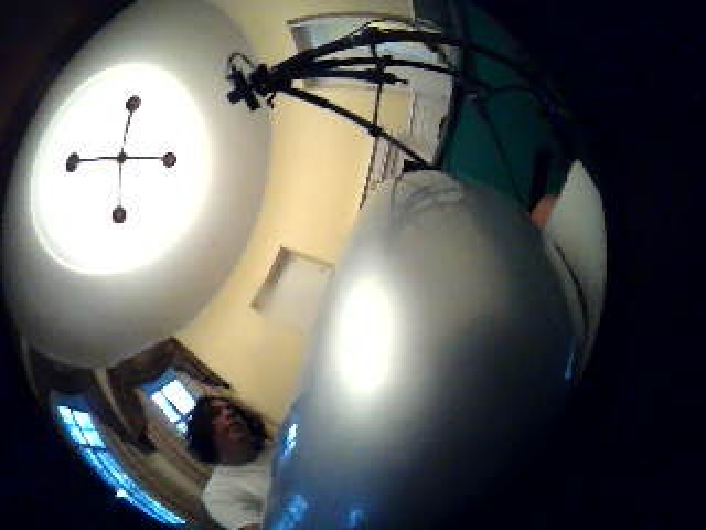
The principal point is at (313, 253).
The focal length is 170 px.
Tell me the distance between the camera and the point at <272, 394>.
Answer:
The point at <272, 394> sits about 7.0 feet away.
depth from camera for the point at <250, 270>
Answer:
Looks like 12.6 feet.
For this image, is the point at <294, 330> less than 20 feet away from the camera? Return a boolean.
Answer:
true
